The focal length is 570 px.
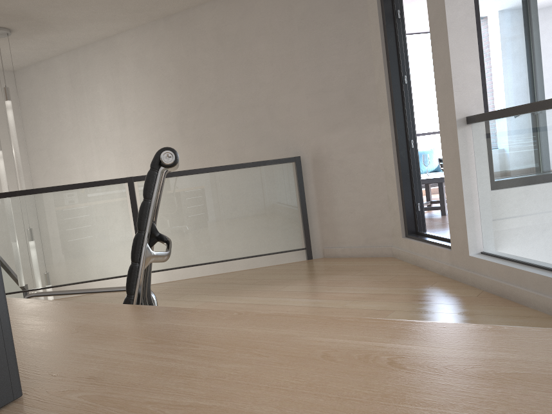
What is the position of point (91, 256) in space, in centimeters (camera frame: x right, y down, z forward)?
(-167, 45, 518)

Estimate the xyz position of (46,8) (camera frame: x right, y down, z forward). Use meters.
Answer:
(-2.19, -1.90, 5.52)

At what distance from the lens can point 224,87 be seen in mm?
5954

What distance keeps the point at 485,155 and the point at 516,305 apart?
3.12 ft

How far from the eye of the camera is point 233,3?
5.75m

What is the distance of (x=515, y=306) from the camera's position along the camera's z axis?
10.3 feet

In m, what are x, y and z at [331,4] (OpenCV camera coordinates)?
(0.50, -1.82, 5.13)

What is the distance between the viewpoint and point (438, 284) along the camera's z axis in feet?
12.7

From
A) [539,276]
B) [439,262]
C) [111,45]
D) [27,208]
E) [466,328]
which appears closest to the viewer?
[466,328]

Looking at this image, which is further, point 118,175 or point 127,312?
point 118,175

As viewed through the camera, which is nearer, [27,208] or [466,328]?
[466,328]

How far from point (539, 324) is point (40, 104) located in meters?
7.04

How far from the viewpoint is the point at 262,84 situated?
568 cm

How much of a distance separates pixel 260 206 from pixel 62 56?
3.81 meters

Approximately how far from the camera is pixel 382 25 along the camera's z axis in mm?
4724

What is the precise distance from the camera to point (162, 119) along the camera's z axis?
21.4ft

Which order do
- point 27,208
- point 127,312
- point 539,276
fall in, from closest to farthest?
point 127,312
point 539,276
point 27,208

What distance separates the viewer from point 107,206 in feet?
17.0

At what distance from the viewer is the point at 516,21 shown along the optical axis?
387cm

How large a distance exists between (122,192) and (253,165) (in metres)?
1.22

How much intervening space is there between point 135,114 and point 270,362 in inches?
259

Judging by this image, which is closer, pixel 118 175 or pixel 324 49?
pixel 324 49

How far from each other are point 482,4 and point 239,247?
9.60 feet
